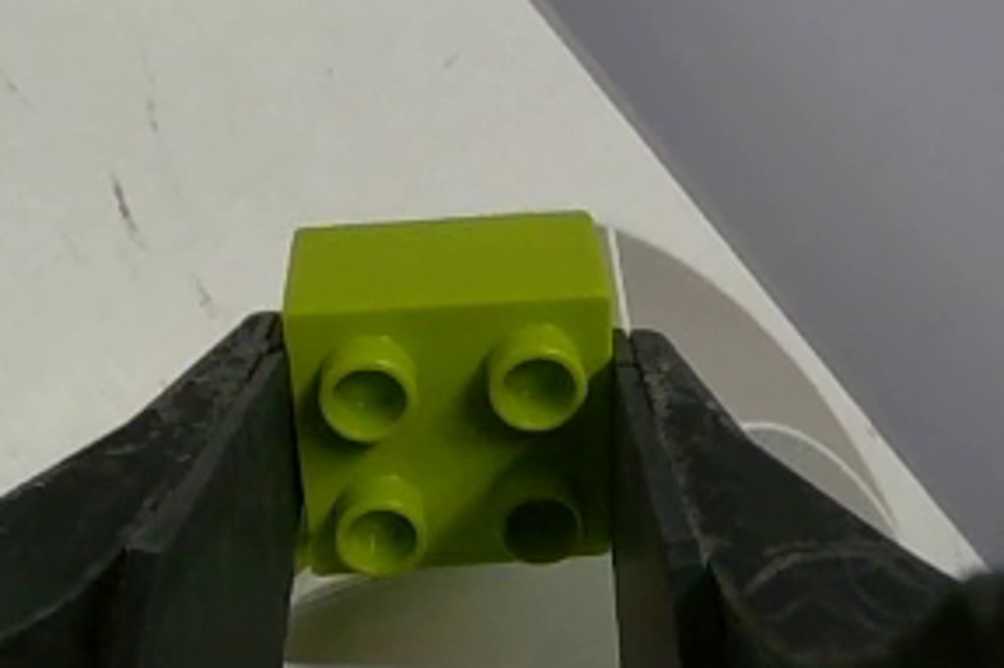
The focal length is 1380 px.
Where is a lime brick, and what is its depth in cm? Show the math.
Position in the image: (453, 337)
Edge pixels: (442, 223), (465, 561)
Span in pixels = sqrt((465 - 442)^2 + (561 - 223)^2) = 339 px
Physical span: about 3.5 cm
Depth = focal length * physical span / span in pixels = 1380 * 3.5 / 339 = 14.2 cm
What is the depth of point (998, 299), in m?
0.468
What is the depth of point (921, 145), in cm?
45.1
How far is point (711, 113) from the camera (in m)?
0.472
